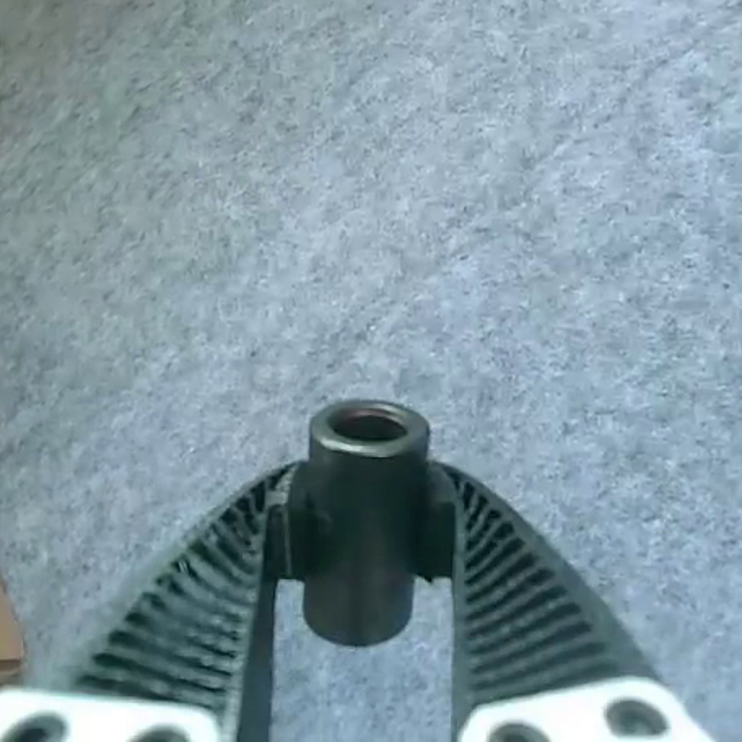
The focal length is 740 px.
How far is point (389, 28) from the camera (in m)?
0.246
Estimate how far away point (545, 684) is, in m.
0.081
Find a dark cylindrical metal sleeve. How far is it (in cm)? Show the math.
Pixel: (363, 472)
Endpoints: (349, 645), (367, 403)
Apparent size = sqrt((367 - 349)**2 + (645 - 403)**2) = 243 px
Real size ~ 3.9 cm
Distance = focal length * real size / apparent size = 740 * 3.9 / 243 = 11.9 cm
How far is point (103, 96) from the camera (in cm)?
28.5
